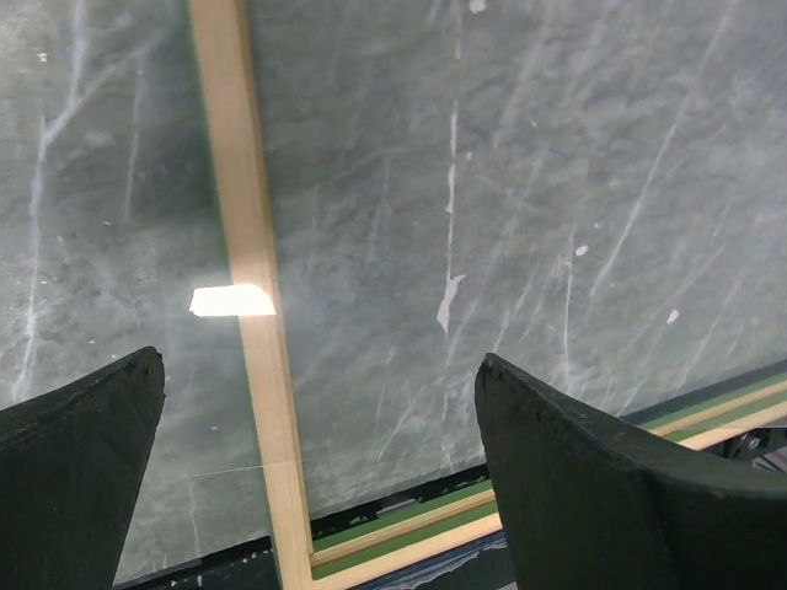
the wooden strip near 224,116 side relative to gripper (left/right):
left
